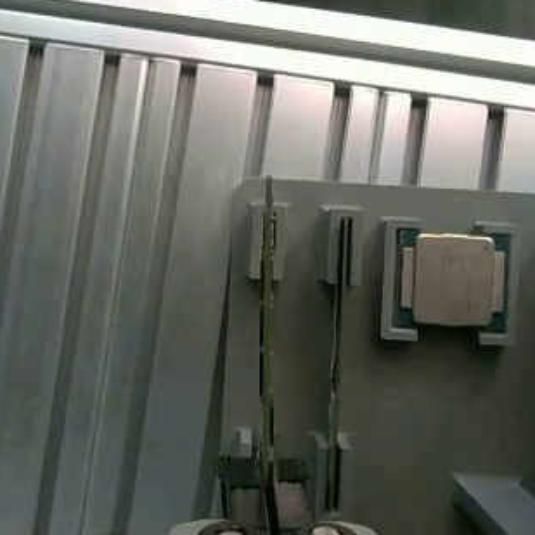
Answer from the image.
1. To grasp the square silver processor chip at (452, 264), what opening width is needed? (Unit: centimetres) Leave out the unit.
3.9
